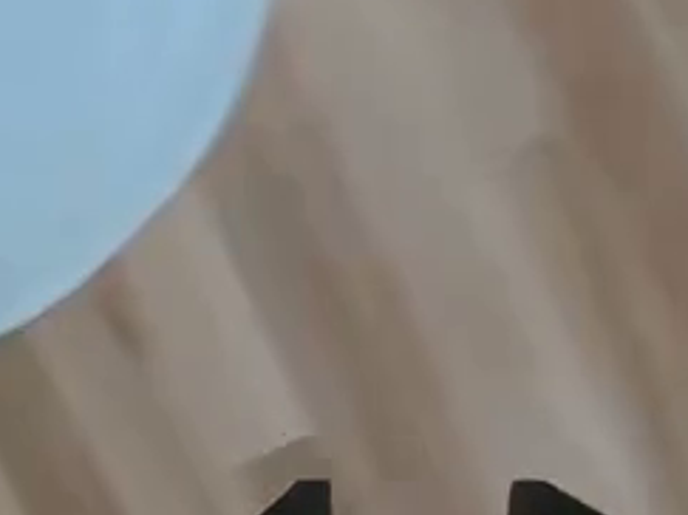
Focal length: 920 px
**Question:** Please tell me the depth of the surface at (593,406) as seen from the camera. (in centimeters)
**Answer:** 30.8 centimetres

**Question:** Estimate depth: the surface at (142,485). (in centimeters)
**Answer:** 34.9 centimetres

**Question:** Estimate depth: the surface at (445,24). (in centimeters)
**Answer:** 32.5 centimetres

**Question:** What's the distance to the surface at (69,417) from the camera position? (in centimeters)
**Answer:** 35.8 centimetres

